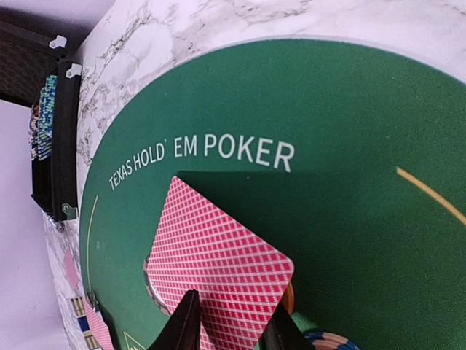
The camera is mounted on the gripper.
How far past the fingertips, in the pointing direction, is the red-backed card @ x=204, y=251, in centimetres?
Something like 1.4cm.

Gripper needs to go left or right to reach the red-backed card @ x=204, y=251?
I'm going with left.

